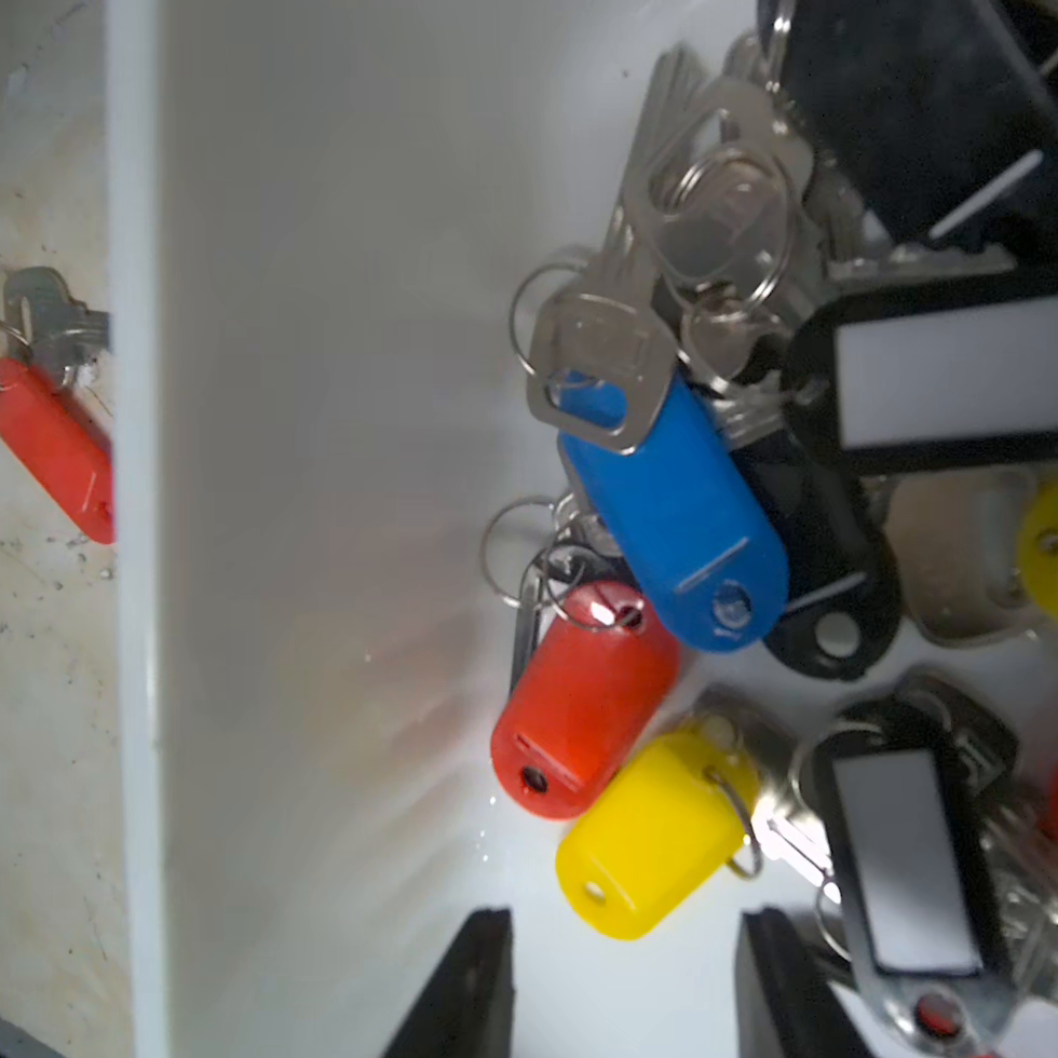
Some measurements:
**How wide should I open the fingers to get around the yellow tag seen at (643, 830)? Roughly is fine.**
roughly 2 centimeters

